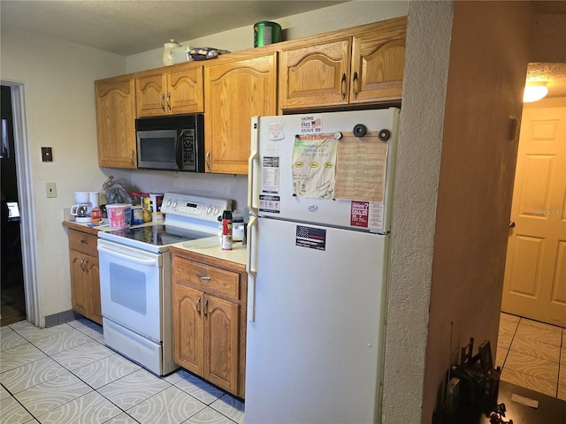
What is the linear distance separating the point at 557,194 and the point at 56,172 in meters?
4.48

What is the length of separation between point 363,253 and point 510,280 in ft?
10.2

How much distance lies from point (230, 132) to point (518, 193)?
2.95m

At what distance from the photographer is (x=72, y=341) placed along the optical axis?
292 centimetres

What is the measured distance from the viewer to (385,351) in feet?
4.47

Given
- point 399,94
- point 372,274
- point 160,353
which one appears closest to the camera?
point 372,274

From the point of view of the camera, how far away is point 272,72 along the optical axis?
2143mm

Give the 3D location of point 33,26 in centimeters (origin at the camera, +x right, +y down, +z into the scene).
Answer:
(-188, -139, 276)

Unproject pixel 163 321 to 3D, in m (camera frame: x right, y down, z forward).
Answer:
(-0.78, 0.71, 2.38)

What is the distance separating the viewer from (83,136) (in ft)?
10.7

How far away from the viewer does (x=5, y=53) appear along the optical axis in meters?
2.75

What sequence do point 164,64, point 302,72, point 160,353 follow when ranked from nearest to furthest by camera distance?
point 302,72 → point 160,353 → point 164,64

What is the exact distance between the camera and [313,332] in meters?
1.61

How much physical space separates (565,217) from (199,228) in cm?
329

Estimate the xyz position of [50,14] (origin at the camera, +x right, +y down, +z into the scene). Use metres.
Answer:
(-1.58, -1.34, 2.49)

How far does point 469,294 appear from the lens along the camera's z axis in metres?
1.66

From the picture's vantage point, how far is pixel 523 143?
3.54 m

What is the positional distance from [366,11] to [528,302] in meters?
3.24

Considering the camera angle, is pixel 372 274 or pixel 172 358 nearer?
pixel 372 274

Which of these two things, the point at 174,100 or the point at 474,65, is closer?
the point at 474,65

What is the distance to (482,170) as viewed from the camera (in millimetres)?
1582

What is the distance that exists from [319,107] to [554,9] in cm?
136

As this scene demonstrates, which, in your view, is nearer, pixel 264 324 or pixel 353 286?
pixel 353 286
